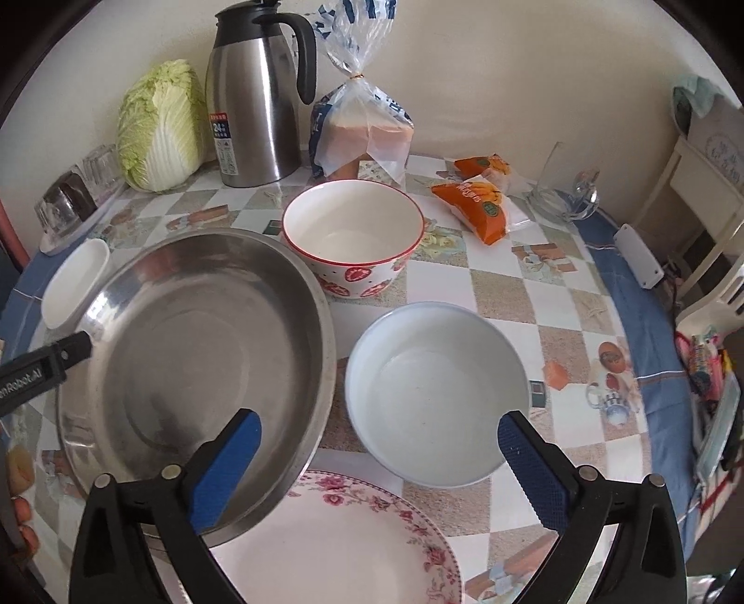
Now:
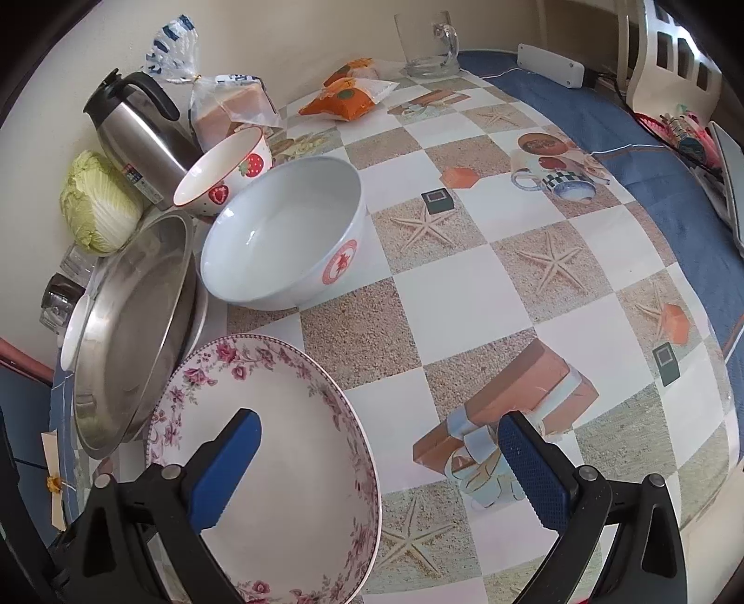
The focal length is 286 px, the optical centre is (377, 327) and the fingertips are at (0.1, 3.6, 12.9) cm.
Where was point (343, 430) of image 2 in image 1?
[432, 574]
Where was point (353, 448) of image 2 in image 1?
[437, 587]
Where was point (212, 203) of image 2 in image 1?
[342, 276]
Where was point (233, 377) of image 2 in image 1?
[323, 499]
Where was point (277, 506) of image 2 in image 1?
out of view
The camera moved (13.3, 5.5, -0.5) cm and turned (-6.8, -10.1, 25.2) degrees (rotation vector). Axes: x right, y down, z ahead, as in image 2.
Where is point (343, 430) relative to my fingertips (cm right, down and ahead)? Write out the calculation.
Same point in image 1: (432, 574)
Lens distortion: too large to triangulate
Depth ≈ 13.4 cm
Right of the camera ≈ -1.6 cm
Down from the camera ≈ 5.1 cm
Offset = (right, down, depth) - fingertips = (-1.6, 5.1, 13.4) - (0.1, 3.6, 12.9) = (-1.7, 1.5, 0.5) cm
Between the fingers? maybe
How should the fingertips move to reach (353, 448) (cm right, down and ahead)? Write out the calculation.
Same point in image 1: (437, 587)
Lens distortion: too large to triangulate
Depth ≈ 12.8 cm
Right of the camera ≈ -1.1 cm
Down from the camera ≈ 5.8 cm
Offset = (right, down, depth) - fingertips = (-1.1, 5.8, 12.8) - (0.1, 3.6, 12.9) = (-1.2, 2.2, -0.1) cm
Between the fingers? no
